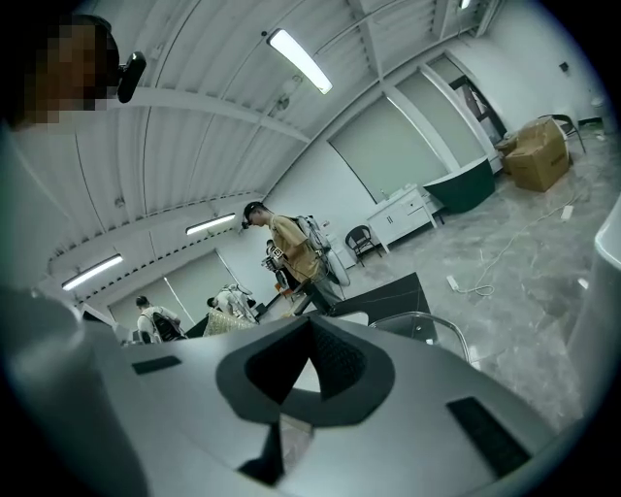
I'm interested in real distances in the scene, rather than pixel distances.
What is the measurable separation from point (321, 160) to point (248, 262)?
3.97 metres

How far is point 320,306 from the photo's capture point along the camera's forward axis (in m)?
0.62

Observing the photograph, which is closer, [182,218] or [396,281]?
[396,281]

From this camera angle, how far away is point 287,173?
3493 millimetres

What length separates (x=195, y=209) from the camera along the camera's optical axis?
7.767 feet

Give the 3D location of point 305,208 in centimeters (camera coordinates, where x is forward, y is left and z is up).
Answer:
(362.1, 14.4, 93.3)

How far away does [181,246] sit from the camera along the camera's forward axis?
3364 millimetres

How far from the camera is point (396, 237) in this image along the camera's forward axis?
2.38 meters

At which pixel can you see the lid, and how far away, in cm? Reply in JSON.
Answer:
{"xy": [434, 329], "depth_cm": 23.3}

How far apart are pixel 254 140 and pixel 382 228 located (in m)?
2.69

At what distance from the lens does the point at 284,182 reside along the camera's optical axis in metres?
3.62

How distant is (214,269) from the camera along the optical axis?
4.24m

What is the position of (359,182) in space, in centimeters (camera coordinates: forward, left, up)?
(288.7, -103.1, 132.1)

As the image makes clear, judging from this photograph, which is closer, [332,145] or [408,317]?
[408,317]

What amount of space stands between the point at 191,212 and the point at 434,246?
406.2 centimetres

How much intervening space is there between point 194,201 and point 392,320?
3330 mm

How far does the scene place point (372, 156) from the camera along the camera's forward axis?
2595 mm

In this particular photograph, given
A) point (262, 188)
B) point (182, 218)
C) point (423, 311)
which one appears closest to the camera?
point (423, 311)
